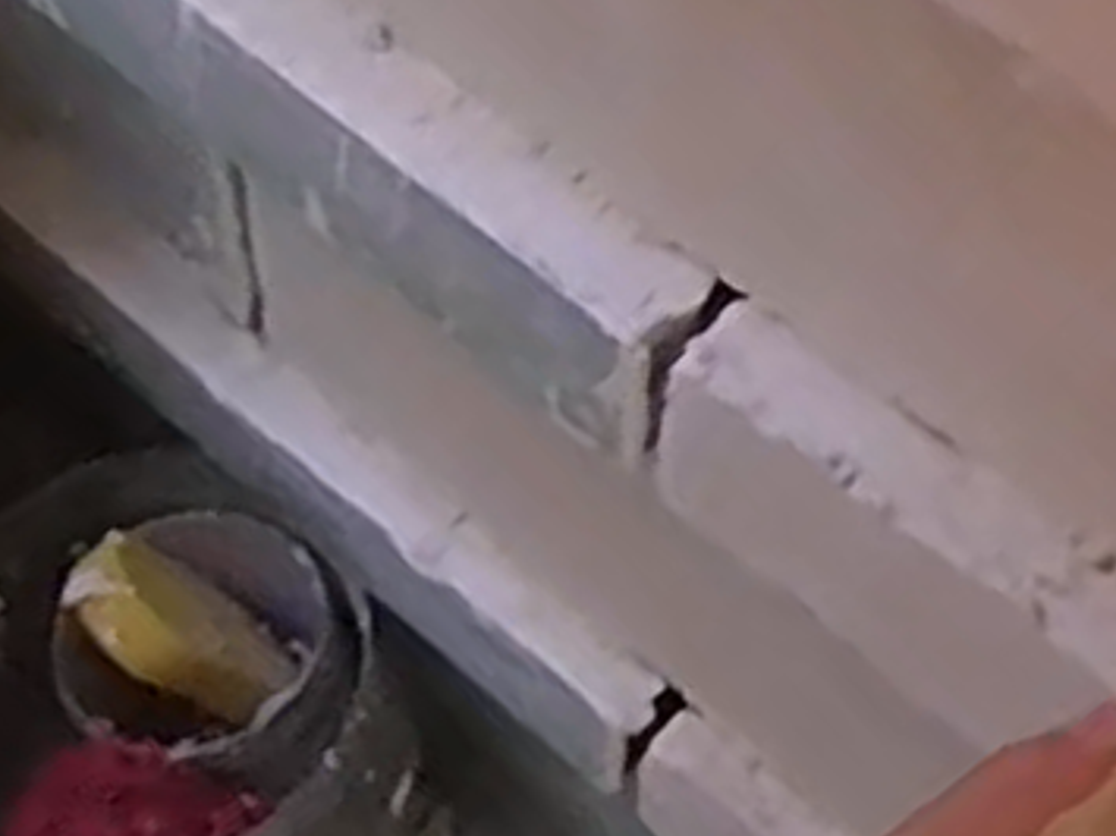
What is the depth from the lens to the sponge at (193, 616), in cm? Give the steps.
Edge pixels: (80, 558), (278, 696)
Physical size across the line of sight ≈ 12.2 cm
Apparent size = √((278 - 80)² + (696 - 558)²) = 241 px
Focal length ≈ 1980 px
Distance from the camera = focal length × physical size / apparent size = 1980 × 12.2 / 241 = 100.2 cm
